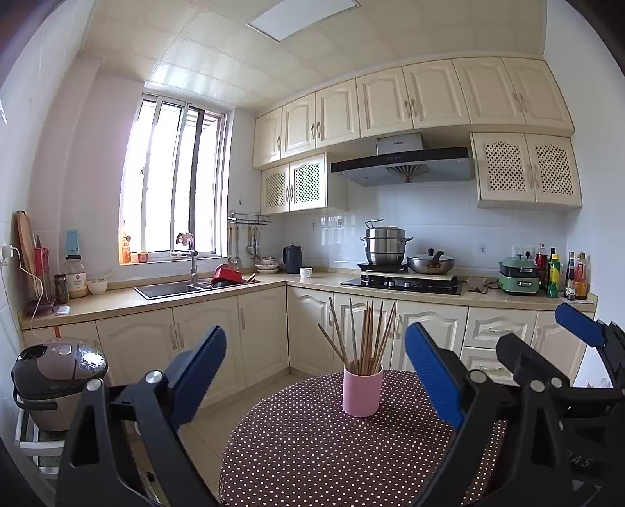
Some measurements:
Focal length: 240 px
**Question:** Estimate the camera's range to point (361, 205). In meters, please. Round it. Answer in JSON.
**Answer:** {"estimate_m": 1.95}

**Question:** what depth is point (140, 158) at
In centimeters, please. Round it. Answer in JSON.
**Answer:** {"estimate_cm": 132}

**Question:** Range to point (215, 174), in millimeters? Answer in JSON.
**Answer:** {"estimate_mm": 1912}

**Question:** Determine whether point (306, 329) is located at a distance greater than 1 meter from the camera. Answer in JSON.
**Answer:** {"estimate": true}

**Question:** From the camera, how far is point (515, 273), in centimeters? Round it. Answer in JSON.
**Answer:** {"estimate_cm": 95}

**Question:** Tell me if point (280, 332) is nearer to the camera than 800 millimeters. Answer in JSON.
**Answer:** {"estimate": false}

